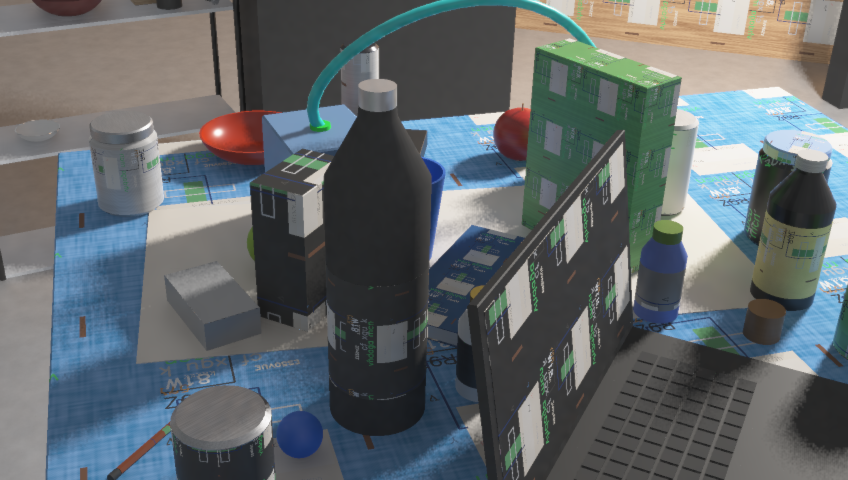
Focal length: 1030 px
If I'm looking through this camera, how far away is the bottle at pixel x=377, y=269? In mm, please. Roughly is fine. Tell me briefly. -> Estimated at 824 mm.
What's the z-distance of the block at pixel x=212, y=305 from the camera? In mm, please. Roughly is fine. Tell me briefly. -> About 1026 mm.
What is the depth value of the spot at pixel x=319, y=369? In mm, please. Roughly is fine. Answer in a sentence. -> Its depth is about 992 mm.
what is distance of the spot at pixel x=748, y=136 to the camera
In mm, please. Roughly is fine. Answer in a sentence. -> It's 1523 mm away.
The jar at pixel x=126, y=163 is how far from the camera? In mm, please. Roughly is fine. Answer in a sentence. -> The jar at pixel x=126, y=163 sits about 1215 mm away.
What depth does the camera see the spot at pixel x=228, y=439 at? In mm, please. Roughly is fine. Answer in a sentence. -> I'd say 731 mm.
